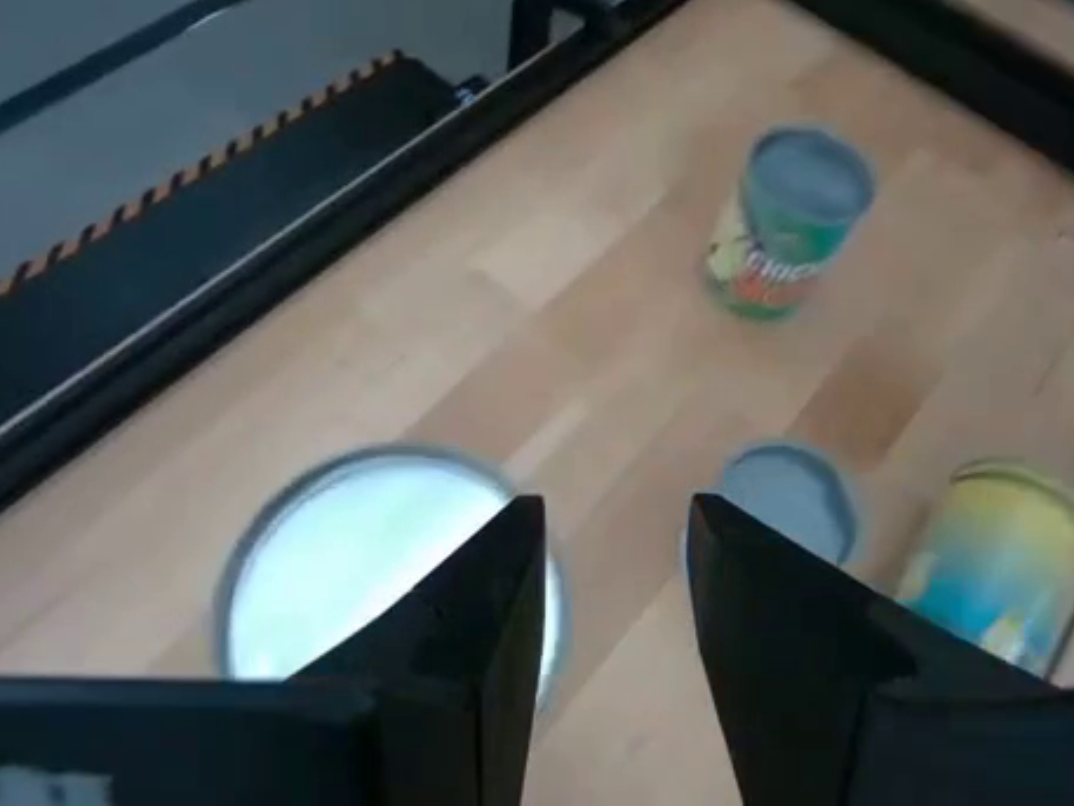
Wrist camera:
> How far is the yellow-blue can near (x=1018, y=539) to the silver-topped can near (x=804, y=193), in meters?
Around 0.184 meters, point to point.
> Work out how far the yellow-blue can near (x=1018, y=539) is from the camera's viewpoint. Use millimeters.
Its depth is about 316 millimeters.
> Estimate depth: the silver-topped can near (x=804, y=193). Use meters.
0.374 meters from the camera.
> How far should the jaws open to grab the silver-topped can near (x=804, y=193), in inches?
Best guess: 2.2 inches.
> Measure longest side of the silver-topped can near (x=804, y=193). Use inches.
around 4.0 inches
